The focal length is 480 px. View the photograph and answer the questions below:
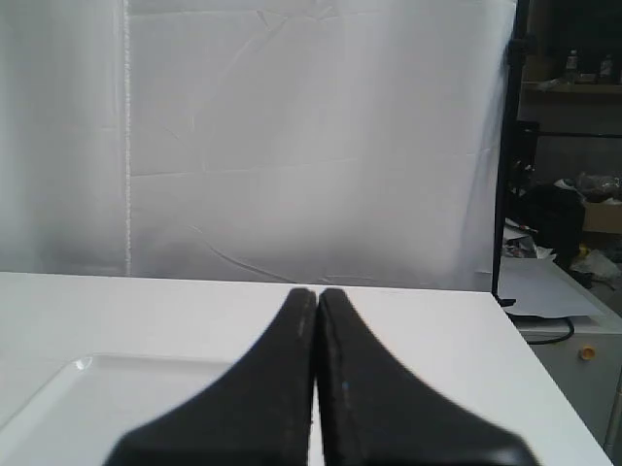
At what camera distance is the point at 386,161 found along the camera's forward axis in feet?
2.483

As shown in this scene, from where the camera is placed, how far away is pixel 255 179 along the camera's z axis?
788 mm

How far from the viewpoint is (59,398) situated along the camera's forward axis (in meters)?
0.469

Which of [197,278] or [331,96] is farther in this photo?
[197,278]

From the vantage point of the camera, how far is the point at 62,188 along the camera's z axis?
31.56 inches

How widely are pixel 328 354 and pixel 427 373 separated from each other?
0.477m

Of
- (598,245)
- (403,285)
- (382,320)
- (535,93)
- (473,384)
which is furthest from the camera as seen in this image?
(535,93)

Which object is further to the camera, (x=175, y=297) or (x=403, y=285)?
(x=403, y=285)

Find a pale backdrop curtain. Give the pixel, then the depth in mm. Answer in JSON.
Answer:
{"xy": [292, 137], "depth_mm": 763}

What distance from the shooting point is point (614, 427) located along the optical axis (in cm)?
98.4

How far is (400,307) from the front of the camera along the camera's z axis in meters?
0.676

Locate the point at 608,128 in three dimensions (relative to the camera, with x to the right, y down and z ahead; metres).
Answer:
(2.055, -0.593, 3.330)

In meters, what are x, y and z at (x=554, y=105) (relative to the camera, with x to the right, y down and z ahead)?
(1.687, -0.756, 3.341)

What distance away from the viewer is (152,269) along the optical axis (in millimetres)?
849

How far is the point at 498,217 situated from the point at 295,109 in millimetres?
369

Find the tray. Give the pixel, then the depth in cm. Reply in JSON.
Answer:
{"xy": [87, 398], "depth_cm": 47.0}

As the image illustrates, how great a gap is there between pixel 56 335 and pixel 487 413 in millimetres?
492

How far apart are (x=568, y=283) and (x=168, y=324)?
2.980 ft

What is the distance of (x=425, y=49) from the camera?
70.9 centimetres
